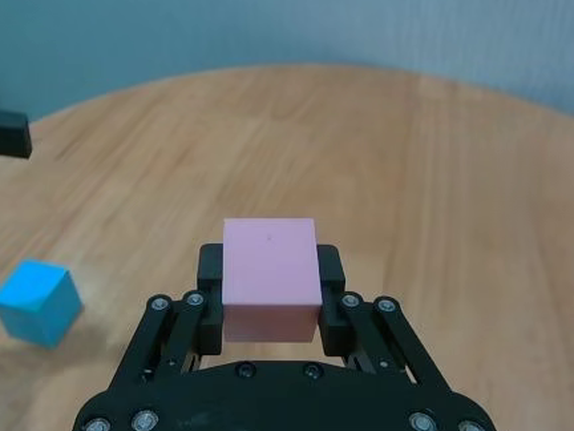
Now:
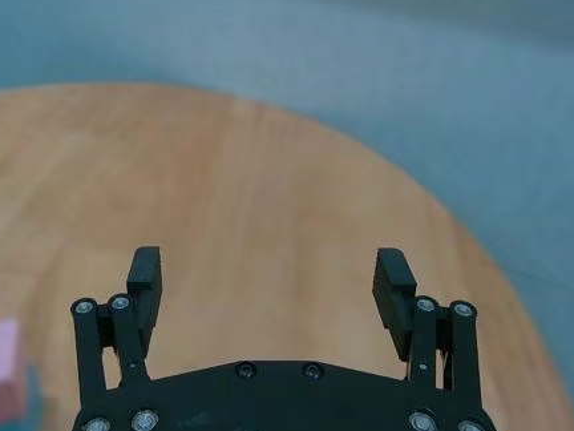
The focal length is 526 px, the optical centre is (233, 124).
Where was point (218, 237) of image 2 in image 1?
[439, 235]
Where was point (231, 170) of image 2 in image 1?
[436, 157]
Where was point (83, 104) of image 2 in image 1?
[254, 88]
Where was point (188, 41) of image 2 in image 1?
[364, 15]
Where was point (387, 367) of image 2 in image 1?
out of view
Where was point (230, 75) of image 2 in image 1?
[414, 50]
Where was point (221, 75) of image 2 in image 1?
[402, 50]
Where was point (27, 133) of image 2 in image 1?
[203, 120]
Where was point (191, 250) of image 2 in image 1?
[411, 250]
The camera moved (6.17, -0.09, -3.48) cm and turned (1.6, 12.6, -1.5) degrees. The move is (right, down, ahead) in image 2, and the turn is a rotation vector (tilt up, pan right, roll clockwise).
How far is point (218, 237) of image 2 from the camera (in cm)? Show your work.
Same point in image 1: (439, 235)
Lens distortion: small
Corrected for the turn = (439, 235) rotated by (-1.6, -12.6, 1.5) degrees = (312, 247)
Parallax in x = 312 - 218 = 94 px
Pixels from centre = 312 - 233 = 79 px
Depth = (focal length * move right - pixels from centre * move ahead) / parallax = (526 * 6.17 - 79 * (-3.48)) / 94 = (3245.42 - (-274.92)) / 94 = 3520.34 / 94 = 37.5 cm
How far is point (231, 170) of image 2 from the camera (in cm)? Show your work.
Same point in image 1: (436, 157)
Lens distortion: small
Corrected for the turn = (436, 157) rotated by (-1.6, -12.6, 1.5) degrees = (311, 173)
Parallax in x = 311 - 231 = 80 px
Pixels from centre = 311 - 233 = 78 px
Depth = (focal length * move right - pixels from centre * move ahead) / parallax = (526 * 6.17 - 78 * (-3.48)) / 80 = (3245.42 - (-271.44)) / 80 = 3516.86 / 80 = 44.0 cm
